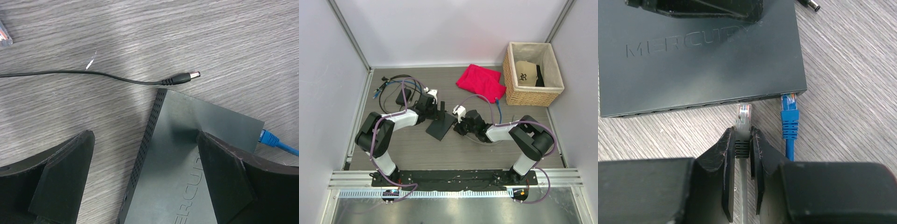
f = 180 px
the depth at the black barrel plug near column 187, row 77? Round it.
about 16 cm
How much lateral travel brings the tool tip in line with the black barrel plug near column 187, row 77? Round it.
4 cm to the right
